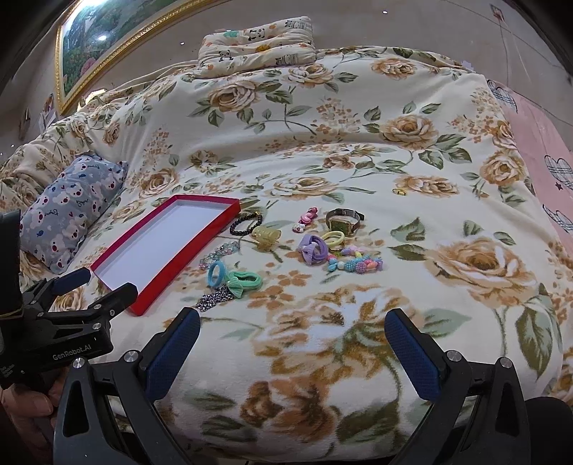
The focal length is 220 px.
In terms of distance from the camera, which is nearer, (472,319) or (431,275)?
(472,319)

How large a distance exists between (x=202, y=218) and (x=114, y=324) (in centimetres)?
28.1

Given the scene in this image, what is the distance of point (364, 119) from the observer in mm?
581

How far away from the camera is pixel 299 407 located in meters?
0.145

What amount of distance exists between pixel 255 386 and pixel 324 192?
0.363 m

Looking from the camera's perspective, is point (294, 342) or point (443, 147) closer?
point (294, 342)

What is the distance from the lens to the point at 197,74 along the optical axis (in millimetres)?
579

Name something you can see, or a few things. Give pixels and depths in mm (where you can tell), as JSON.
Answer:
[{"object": "pink cover", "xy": [548, 154]}, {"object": "small gold ring", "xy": [400, 192]}, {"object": "black bead bracelet", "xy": [246, 226]}, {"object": "shallow red tray", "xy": [160, 243], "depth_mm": 387}, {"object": "watch", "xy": [344, 220], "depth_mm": 325}, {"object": "steel chain", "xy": [214, 299]}]

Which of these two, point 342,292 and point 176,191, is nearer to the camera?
point 342,292

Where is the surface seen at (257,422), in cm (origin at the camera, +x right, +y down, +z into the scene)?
(-2.8, 14.9, 14.0)

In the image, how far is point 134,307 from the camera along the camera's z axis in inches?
9.24

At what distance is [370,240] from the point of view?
299mm

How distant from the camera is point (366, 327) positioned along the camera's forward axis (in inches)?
7.31

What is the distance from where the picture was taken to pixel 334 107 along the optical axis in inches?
22.99

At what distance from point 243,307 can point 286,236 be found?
0.149 meters

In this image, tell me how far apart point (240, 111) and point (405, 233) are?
2.043 feet

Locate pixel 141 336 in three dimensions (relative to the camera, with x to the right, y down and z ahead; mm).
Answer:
(-181, 110, 206)

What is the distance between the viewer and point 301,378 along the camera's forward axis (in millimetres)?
161
